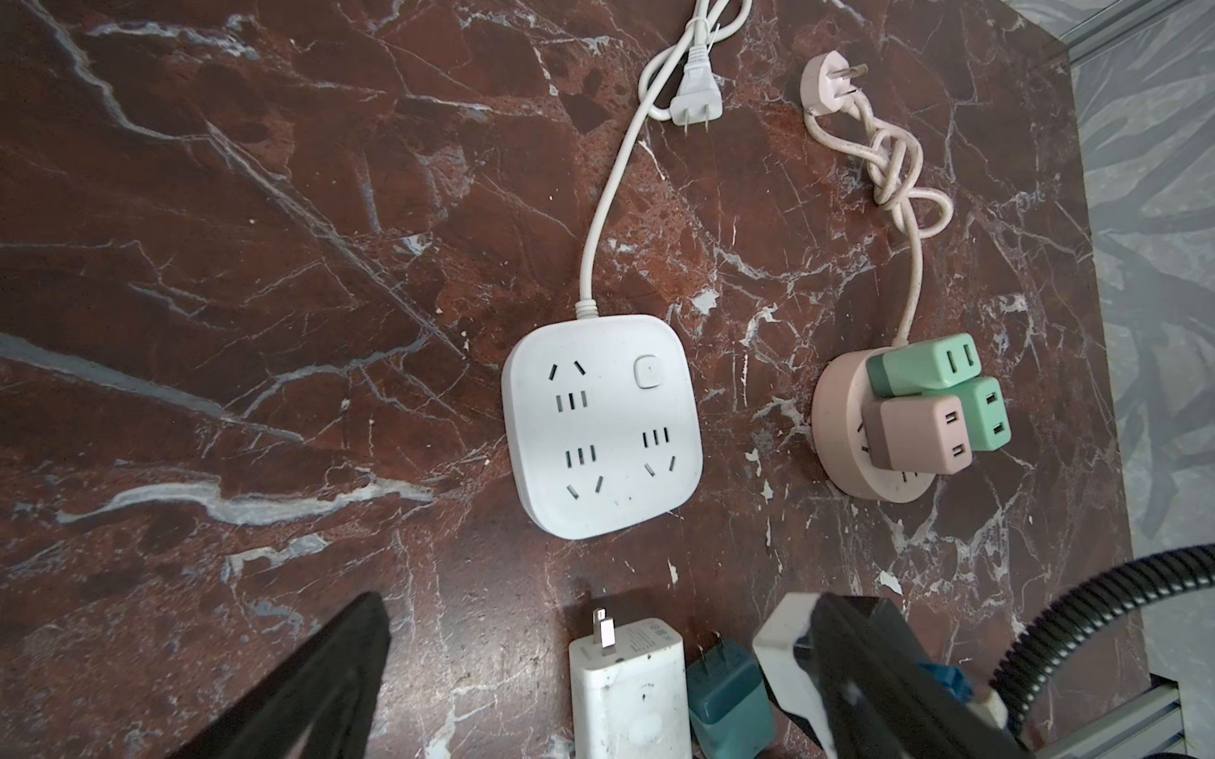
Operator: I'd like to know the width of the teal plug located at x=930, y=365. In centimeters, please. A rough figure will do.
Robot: Around 3 cm, I'd say.
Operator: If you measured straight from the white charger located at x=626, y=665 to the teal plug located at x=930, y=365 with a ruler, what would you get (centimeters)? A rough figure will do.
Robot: 23 cm
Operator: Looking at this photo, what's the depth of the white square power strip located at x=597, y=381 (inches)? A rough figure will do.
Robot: 8 in or so.
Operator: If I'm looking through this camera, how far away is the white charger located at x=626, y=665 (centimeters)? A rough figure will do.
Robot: That's 20 cm.
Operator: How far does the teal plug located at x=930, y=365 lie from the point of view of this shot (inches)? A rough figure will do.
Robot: Close to 10 in.
